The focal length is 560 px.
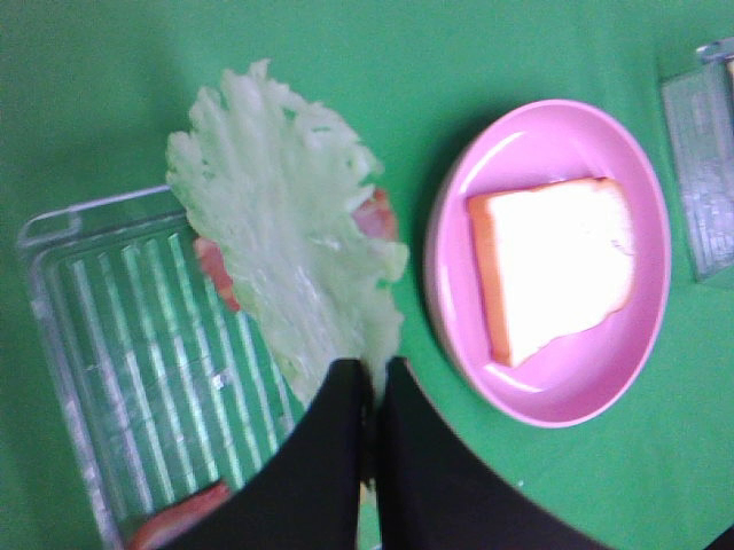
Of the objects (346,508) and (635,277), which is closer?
(346,508)

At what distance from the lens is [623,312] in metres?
0.415

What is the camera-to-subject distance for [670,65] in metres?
0.464

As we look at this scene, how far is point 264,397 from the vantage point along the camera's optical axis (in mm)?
303

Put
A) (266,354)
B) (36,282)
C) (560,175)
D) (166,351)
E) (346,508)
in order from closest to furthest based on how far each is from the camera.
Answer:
(346,508) → (36,282) → (166,351) → (266,354) → (560,175)

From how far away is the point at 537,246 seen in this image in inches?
14.08

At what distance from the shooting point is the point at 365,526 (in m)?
0.331

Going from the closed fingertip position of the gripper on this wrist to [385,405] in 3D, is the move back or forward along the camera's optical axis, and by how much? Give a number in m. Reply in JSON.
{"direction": "back", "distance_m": 0.025}

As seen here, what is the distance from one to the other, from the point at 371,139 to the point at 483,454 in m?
0.217

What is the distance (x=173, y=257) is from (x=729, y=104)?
0.486m

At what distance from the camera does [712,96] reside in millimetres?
488

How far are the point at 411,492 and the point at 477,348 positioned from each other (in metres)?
0.298

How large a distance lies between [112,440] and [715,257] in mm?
479

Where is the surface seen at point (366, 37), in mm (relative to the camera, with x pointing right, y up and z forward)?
(1, 124, 332)

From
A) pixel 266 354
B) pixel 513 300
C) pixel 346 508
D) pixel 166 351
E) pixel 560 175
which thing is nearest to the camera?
pixel 346 508

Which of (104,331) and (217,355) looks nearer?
(104,331)

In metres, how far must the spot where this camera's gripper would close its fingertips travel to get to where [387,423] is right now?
0.030

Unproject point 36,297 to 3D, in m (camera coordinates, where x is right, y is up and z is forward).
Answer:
(-0.145, -0.021, 0.253)

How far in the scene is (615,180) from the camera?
40.2 centimetres

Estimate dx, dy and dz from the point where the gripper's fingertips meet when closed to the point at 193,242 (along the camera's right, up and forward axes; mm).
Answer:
(-86, 35, 164)

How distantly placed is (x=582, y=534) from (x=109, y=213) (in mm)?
254

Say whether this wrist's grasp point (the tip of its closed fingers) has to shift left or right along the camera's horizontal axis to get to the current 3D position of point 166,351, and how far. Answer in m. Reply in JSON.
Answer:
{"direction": "left", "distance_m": 0.097}

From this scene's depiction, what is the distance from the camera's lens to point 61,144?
258mm

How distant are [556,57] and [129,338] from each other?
1.093 feet

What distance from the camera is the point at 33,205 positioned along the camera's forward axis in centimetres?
25.3

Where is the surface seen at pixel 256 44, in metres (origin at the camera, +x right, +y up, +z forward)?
(-0.057, 0.109, 0.300)

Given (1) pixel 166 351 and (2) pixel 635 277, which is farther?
(2) pixel 635 277
